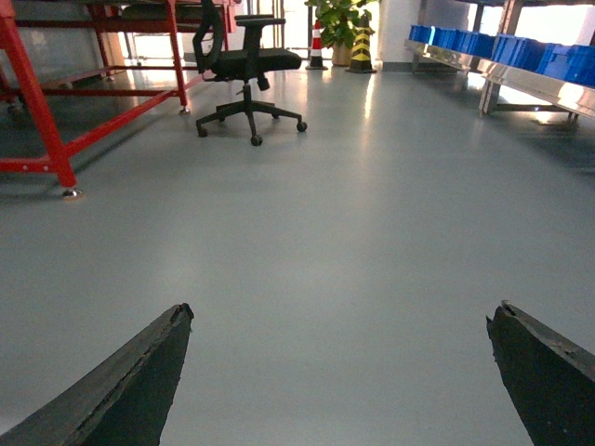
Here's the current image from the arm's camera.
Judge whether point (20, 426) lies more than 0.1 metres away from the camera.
No.
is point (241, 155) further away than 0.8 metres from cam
Yes.
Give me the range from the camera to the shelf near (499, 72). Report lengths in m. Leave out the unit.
2.18
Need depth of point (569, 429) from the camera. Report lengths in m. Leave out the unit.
0.07
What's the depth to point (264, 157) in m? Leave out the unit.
1.88
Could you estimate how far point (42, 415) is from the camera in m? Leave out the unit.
0.06
